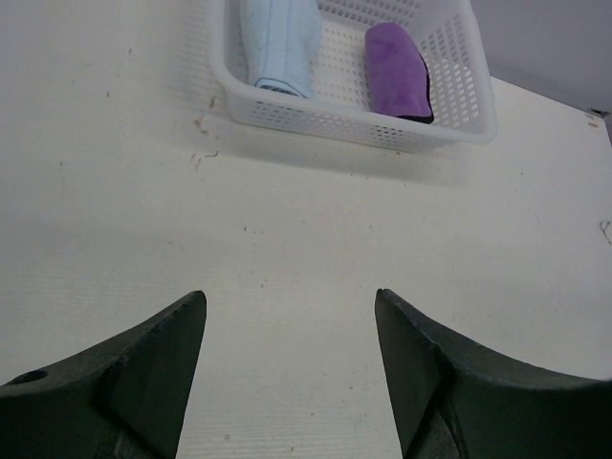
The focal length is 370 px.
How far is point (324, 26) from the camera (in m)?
0.53
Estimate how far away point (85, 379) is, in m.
0.07
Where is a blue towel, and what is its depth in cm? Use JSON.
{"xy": [281, 29], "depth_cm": 39.9}
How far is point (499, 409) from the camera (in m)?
0.06
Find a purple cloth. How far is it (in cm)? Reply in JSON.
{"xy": [398, 76], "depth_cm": 47.9}
